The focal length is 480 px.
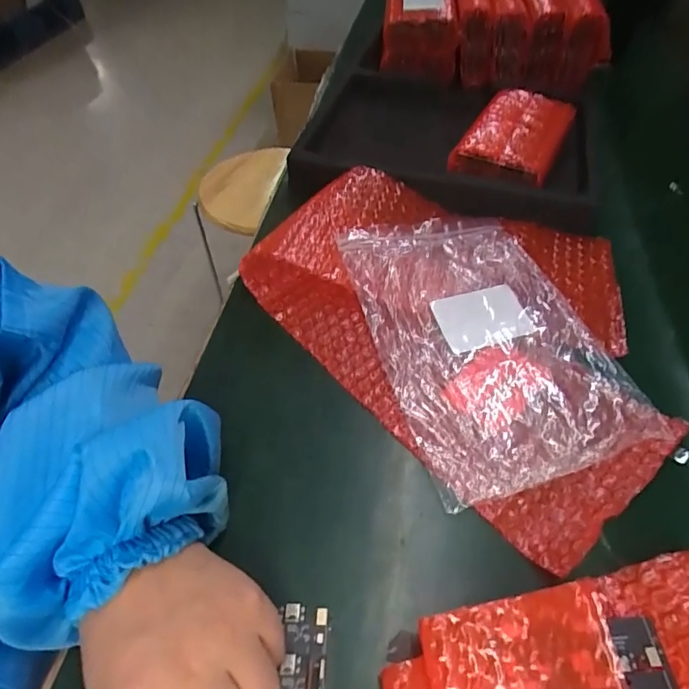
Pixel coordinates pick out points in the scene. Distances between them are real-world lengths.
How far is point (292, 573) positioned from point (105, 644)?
0.095 meters

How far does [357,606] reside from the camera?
254 millimetres

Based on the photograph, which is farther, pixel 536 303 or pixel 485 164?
pixel 485 164

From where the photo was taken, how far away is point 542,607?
0.222 m

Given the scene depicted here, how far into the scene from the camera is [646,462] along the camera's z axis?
11.45 inches

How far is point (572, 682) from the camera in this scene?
0.696ft

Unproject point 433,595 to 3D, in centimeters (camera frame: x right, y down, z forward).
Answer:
(4.7, 13.4, 25.5)

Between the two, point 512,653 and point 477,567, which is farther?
point 477,567

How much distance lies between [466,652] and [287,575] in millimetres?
100

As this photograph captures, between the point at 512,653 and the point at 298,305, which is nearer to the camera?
the point at 512,653

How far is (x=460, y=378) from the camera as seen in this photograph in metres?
0.338

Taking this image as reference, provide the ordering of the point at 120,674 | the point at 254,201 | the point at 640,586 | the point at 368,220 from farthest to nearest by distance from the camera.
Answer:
1. the point at 254,201
2. the point at 368,220
3. the point at 640,586
4. the point at 120,674

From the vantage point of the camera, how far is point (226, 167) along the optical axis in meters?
1.107

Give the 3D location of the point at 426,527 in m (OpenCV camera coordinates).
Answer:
(0.048, 0.106, 0.278)

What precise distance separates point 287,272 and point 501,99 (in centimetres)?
30.2

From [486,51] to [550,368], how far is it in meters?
0.440

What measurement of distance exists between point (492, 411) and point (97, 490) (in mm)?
235

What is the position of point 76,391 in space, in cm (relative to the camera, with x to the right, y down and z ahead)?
(-13.8, 2.4, 25.0)

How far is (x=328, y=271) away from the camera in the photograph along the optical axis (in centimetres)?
38.1

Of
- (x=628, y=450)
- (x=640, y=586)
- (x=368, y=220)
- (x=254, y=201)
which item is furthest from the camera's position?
(x=254, y=201)

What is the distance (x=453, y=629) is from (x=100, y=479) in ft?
0.569

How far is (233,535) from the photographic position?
0.279 meters

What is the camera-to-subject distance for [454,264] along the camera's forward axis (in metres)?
0.407
